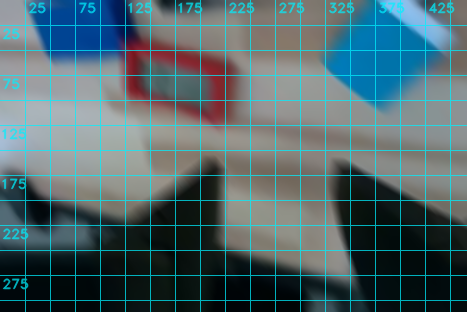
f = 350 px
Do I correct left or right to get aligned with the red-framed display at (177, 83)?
Left.

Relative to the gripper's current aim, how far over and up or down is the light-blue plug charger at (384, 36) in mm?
Right: 40 millimeters / up: 38 millimeters.

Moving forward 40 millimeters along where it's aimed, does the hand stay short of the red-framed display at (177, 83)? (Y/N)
Y.

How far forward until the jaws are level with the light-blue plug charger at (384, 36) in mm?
Approx. 36 millimeters.

